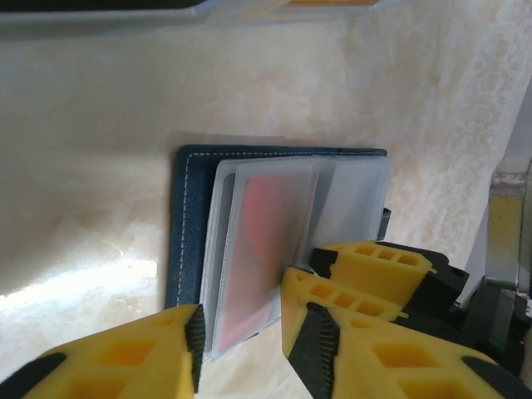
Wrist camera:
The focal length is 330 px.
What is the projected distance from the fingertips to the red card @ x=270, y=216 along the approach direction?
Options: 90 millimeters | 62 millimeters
62 millimeters
